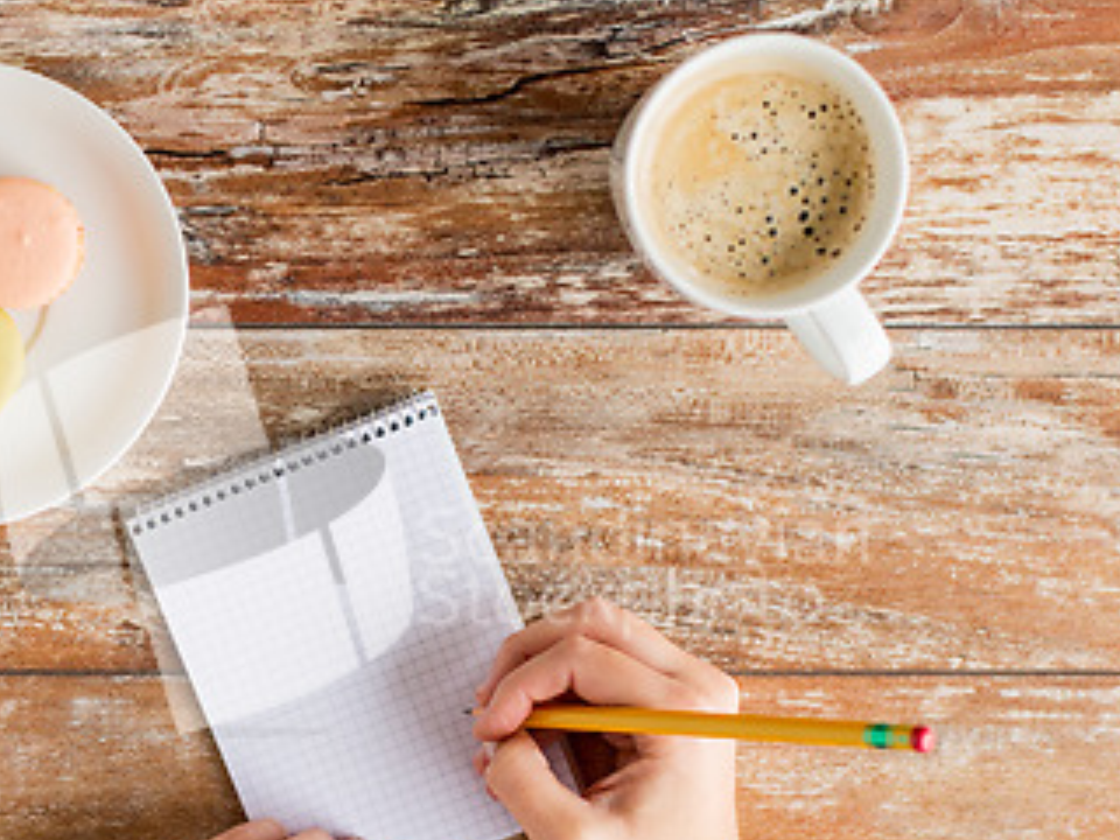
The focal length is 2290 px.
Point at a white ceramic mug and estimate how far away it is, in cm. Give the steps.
Pixel: (824, 288)
Edge pixels: (705, 50), (873, 372)
Size in pixels = √((873 - 705)² + (372 - 50)²) = 363 px
Physical size ≈ 11.9 cm
Depth = focal length · physical size / size in pixels = 2290 · 11.9 / 363 = 75.1 cm
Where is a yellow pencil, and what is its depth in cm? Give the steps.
Pixel: (733, 726)
Edge pixels: (530, 715), (936, 740)
Size in pixels = √((936 - 530)² + (740 - 715)²) = 407 px
Physical size ≈ 12.7 cm
Depth = focal length · physical size / size in pixels = 2290 · 12.7 / 407 = 71.5 cm
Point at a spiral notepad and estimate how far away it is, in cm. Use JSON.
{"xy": [341, 631], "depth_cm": 80.9}
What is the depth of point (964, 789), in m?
0.821
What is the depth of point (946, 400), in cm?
81.4
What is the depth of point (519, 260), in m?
0.807
